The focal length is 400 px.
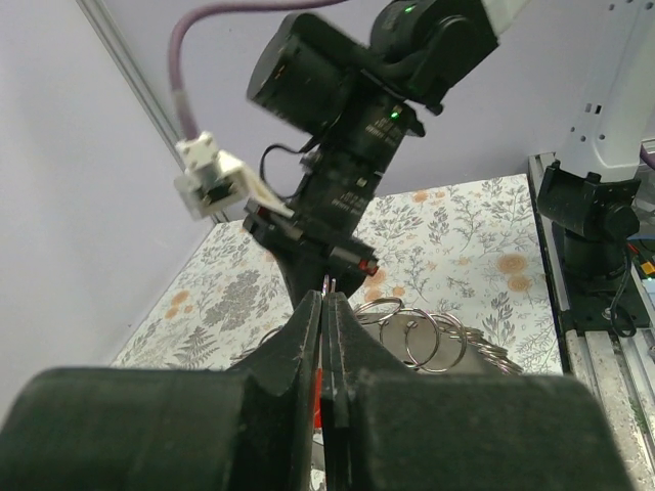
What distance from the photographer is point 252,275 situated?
30.01 inches

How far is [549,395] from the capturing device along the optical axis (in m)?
0.03

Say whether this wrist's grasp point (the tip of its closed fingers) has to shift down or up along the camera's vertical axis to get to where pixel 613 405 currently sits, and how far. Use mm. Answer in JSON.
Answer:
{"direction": "down", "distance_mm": 129}

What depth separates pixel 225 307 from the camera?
712 mm

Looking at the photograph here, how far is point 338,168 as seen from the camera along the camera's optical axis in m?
0.29

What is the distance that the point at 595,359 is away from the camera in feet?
1.35

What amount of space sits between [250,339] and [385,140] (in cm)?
43.4

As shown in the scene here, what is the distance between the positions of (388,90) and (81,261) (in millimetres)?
657

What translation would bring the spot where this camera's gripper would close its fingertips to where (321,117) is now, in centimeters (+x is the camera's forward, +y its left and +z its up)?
(11.8, 0.2, 10.9)

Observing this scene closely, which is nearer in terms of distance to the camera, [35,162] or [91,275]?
[35,162]

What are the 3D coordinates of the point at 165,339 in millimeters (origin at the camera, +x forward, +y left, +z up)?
(701, 292, -156)

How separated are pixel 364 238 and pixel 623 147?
1.371ft

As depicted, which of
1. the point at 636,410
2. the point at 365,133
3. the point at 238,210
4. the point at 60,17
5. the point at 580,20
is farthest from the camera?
the point at 238,210

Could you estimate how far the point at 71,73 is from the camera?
28.21 inches

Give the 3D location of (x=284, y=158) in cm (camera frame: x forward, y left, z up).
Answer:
(88.1, 10.2, 20.6)

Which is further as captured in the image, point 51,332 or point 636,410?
point 51,332

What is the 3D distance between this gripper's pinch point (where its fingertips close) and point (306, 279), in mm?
169

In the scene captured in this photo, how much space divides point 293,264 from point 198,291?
0.54 m

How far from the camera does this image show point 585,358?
1.371 ft

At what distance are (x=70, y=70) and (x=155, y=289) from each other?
0.44 m

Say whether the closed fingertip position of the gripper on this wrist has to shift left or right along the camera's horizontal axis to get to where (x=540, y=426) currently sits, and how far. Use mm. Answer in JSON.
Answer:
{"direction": "right", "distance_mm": 20}

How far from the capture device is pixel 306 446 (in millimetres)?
61

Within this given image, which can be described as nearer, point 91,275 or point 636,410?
point 636,410

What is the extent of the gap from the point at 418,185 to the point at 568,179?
433 mm

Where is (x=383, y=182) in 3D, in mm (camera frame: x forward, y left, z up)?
(868, -116, 149)

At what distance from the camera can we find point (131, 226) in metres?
0.80

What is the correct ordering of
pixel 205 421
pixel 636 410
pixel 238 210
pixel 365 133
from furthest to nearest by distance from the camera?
pixel 238 210 > pixel 636 410 > pixel 365 133 > pixel 205 421
